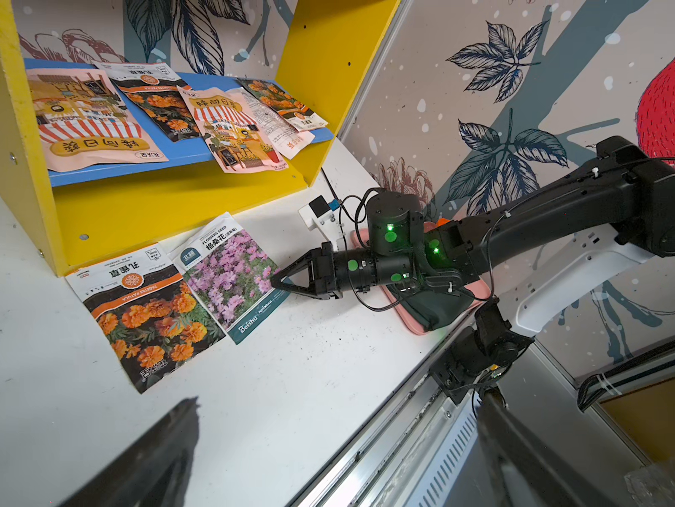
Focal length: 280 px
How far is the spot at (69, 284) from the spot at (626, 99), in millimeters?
994 millimeters.
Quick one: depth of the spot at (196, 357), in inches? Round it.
14 inches.
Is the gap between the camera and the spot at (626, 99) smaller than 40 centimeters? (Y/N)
N.
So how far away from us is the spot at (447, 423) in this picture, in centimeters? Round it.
48 centimeters.
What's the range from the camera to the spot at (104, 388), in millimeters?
307 millimeters.
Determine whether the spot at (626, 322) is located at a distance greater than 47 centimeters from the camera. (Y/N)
Y.
